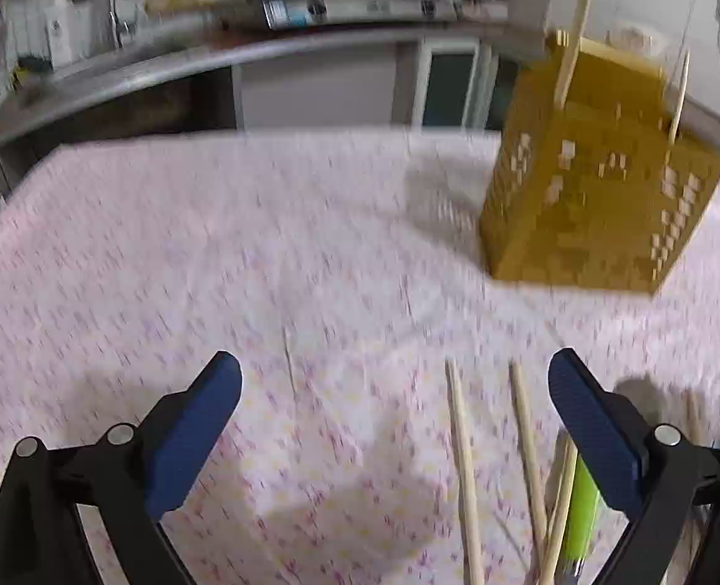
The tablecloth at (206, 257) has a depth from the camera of 25.2 cm.
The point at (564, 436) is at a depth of 17.8 cm.
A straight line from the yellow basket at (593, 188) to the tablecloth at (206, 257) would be 25.6 cm long.
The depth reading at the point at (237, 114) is 79.4 cm.
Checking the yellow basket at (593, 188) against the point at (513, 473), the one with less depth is the point at (513, 473).
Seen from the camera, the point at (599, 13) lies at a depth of 108.9 cm.
